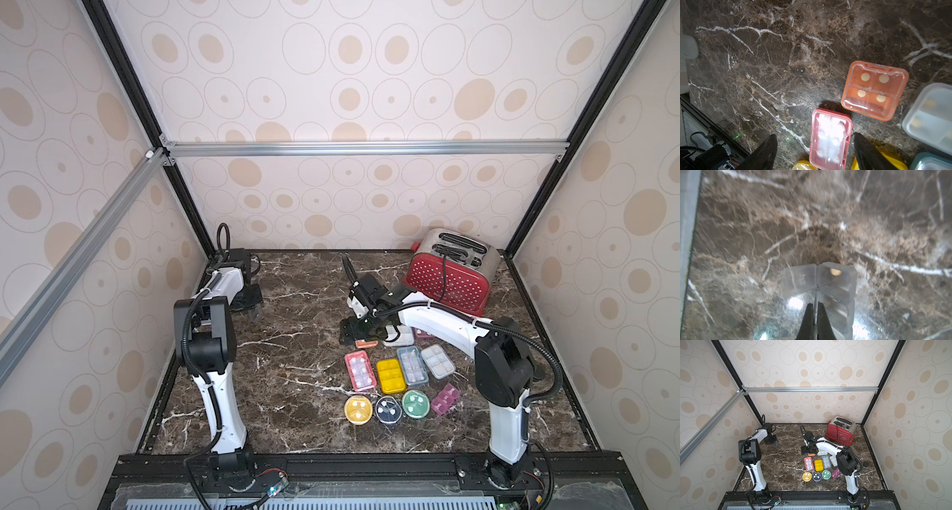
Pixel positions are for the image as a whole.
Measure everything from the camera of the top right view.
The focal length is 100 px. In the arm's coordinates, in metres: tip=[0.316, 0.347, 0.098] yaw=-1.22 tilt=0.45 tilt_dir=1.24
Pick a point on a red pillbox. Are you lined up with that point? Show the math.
Red pillbox: at (830, 136)
Going straight down, the gripper lands at: (832, 105)
Offset right in the picture ≈ 0.000 m
Offset up in the picture ≈ -0.047 m
Picture right, in the arm's axes = (cos(yaw), sin(yaw)) = (cos(-1.22), sin(-1.22)) = (0.344, -0.939)
Picture up, in the arm's axes = (-sin(yaw), cos(yaw)) = (0.939, 0.344)
Move = offset right * picture right + offset up * picture up = 0.000 * (0.344, -0.939) + (-0.047) * (0.939, 0.344) = (-0.044, -0.016) m
Goal = tip + move = (0.316, 0.347) + (-0.044, -0.016) = (0.272, 0.331) m
Length of the move = sqrt((-0.044)^2 + (-0.016)^2) = 0.047 m
Lined up (within 0.02 m)? 0.047 >= 0.02, so no
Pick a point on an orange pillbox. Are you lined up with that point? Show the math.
Orange pillbox: at (874, 91)
Going straight down, the gripper lands at: (832, 105)
Offset right in the picture ≈ 0.059 m
Offset up in the picture ≈ 0.034 m
Picture right, in the arm's axes = (cos(yaw), sin(yaw)) = (cos(-1.22), sin(-1.22)) = (0.344, -0.939)
Picture up, in the arm's axes = (-sin(yaw), cos(yaw)) = (0.939, 0.344)
Move = offset right * picture right + offset up * picture up = 0.059 * (0.344, -0.939) + 0.034 * (0.939, 0.344) = (0.052, -0.044) m
Goal = tip + move = (0.316, 0.347) + (0.052, -0.044) = (0.368, 0.303) m
Length of the move = sqrt(0.052^2 + (-0.044)^2) = 0.068 m
Lined up (within 0.02 m)? 0.068 >= 0.02, so no
